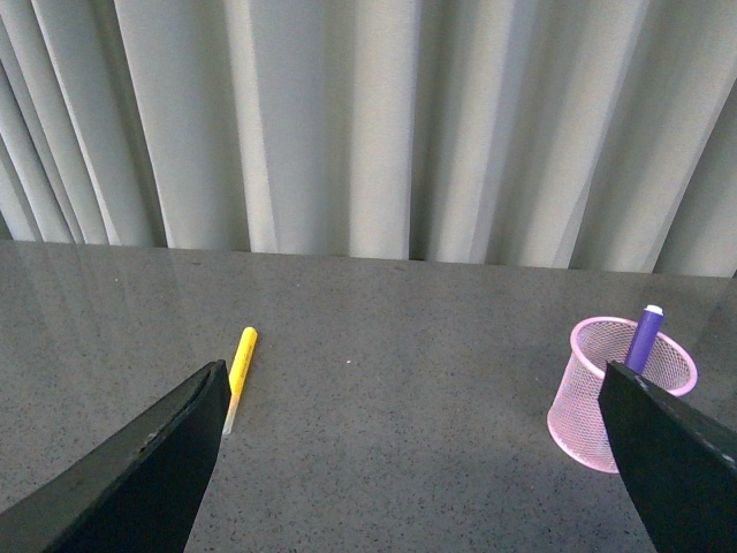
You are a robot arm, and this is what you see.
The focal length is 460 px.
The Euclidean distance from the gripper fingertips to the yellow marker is 37.3 cm.
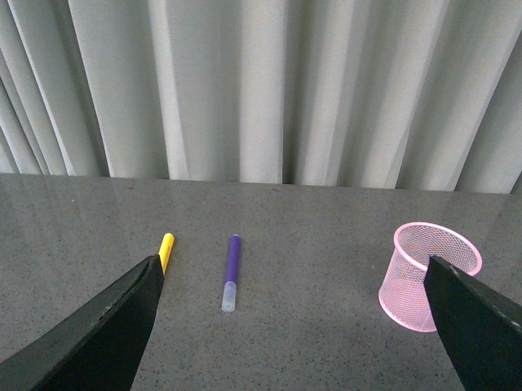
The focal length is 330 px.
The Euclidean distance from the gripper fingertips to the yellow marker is 40.2 cm.
